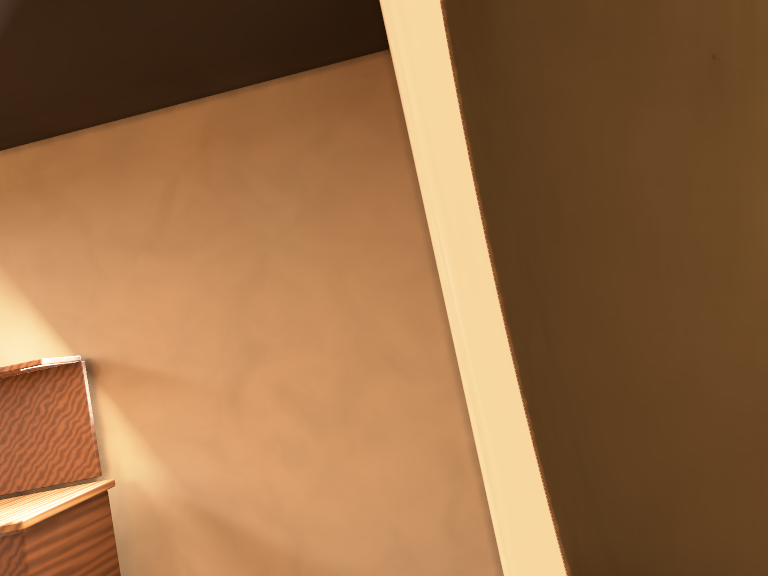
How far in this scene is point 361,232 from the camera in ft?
9.130

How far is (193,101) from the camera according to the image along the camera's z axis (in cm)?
294.1

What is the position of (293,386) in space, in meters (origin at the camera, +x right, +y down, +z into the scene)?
(-0.458, 0.498, 2.770)

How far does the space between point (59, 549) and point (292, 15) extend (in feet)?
8.169

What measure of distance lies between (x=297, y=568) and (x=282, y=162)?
80.65 inches

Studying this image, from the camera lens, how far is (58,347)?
2.936m

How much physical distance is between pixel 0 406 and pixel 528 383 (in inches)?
120.37

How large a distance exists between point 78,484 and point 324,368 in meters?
1.447

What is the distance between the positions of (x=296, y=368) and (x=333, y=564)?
97.2cm

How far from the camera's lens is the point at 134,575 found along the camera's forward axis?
2800 mm

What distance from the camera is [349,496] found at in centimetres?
269.9

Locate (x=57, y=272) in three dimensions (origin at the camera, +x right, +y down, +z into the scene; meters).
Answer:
(-1.768, -0.084, 2.966)

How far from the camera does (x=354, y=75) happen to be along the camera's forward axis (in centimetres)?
284.4

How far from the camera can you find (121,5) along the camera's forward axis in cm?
210.9

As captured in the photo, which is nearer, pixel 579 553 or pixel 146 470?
pixel 579 553

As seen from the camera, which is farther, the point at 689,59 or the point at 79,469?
the point at 79,469

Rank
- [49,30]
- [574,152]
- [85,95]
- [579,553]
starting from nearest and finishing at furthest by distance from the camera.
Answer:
[574,152] → [579,553] → [49,30] → [85,95]

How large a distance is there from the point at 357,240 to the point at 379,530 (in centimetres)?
143.3

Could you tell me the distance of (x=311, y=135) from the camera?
9.348 feet

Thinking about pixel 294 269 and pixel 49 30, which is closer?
pixel 49 30

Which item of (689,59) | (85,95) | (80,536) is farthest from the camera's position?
(85,95)

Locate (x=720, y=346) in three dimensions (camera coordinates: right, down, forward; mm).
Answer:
(132, 23, 215)

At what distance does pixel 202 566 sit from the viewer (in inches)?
108.73
